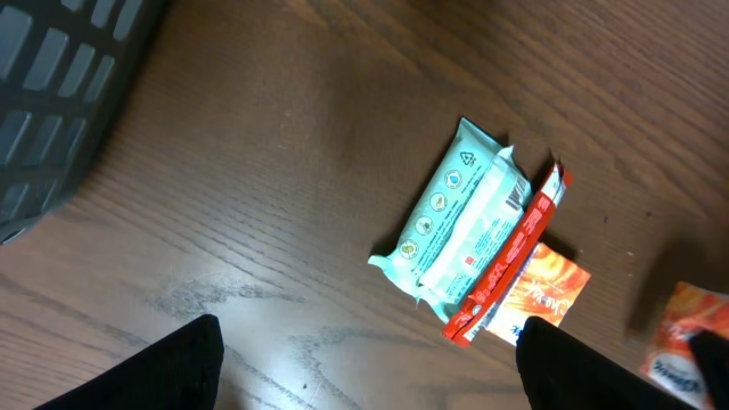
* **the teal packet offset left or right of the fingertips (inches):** 2.7 right
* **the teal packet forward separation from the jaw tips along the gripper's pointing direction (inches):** 6.1
